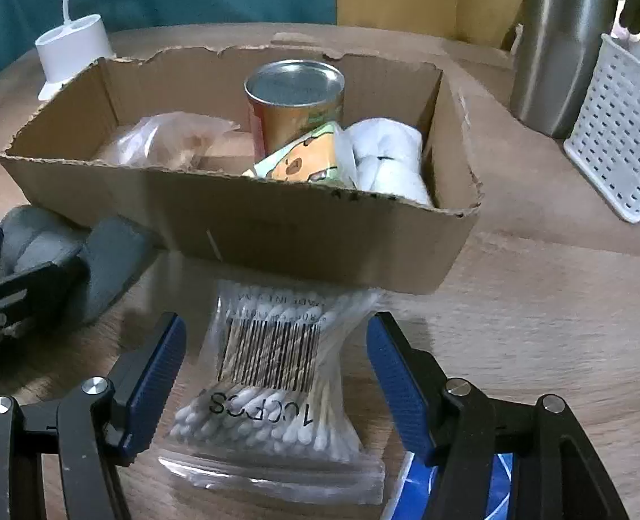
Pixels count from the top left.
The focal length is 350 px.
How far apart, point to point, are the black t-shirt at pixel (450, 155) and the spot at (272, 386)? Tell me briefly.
I don't see a black t-shirt.
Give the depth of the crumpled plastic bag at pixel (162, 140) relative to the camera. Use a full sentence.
The camera is separated from the crumpled plastic bag at pixel (162, 140) by 17 cm.
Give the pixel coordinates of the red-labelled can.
(295, 105)
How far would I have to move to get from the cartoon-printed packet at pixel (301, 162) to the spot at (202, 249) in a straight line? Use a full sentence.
Measured point to point, the cartoon-printed packet at pixel (301, 162) and the spot at (202, 249) are 7 cm apart.
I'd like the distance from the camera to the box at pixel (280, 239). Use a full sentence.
The range from the camera to the box at pixel (280, 239) is 15 cm.
